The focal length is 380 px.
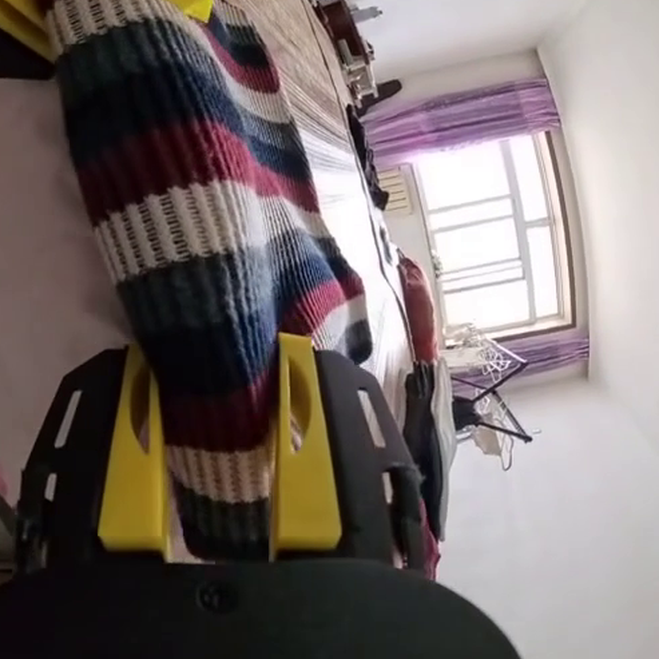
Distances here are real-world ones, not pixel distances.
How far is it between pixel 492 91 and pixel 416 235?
7.932ft

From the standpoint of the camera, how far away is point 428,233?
5636mm

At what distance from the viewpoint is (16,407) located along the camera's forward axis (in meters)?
0.191

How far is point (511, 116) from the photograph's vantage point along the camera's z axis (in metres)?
4.743

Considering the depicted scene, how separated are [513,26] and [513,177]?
7.272ft

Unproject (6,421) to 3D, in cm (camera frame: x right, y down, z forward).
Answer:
(-21.5, 7.1, 19.2)

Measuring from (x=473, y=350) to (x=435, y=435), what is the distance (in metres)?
3.885

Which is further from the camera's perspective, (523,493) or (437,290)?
(437,290)

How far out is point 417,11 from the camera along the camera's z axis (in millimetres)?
2967

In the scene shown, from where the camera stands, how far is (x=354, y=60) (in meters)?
2.727

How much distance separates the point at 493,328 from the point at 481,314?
0.973 feet

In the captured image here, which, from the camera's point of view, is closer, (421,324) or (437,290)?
(421,324)

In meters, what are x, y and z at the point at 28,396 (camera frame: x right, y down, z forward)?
(-0.189, 0.049, 0.190)

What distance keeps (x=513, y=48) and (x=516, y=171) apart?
1790mm

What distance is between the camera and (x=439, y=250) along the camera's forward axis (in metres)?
5.857

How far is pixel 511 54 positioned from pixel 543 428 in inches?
201.97

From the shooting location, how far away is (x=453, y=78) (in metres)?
4.681

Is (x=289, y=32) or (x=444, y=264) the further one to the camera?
(x=444, y=264)

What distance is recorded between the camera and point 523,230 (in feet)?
18.270

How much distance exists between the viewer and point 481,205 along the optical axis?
5.520 meters

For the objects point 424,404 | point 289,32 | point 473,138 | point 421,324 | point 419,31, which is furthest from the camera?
point 473,138

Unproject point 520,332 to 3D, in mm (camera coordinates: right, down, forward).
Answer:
(3022, 84, 5751)

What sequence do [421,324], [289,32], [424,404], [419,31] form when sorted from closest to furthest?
[289,32]
[424,404]
[421,324]
[419,31]
